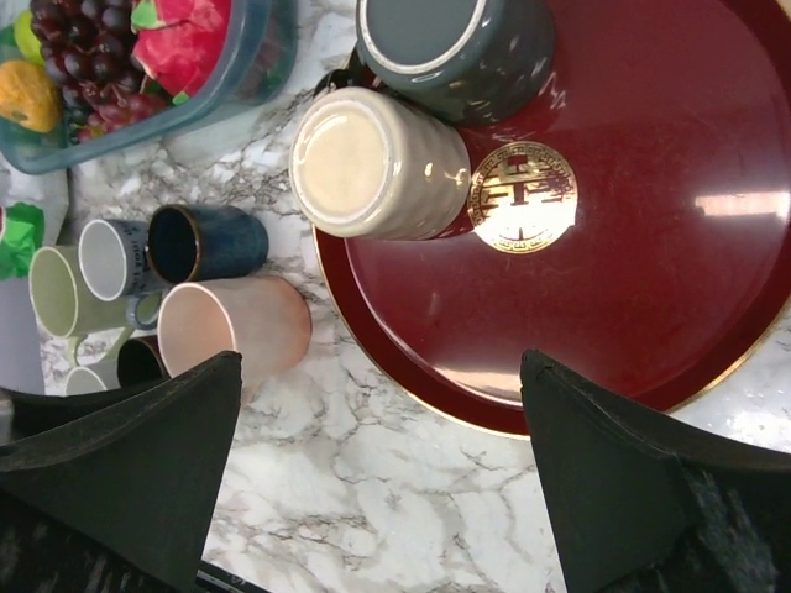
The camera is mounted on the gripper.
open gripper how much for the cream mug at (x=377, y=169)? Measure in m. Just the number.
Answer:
0.075
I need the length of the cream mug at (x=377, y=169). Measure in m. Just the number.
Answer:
0.111
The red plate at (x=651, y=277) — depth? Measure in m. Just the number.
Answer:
0.276
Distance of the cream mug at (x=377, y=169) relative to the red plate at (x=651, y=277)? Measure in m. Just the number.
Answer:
0.167
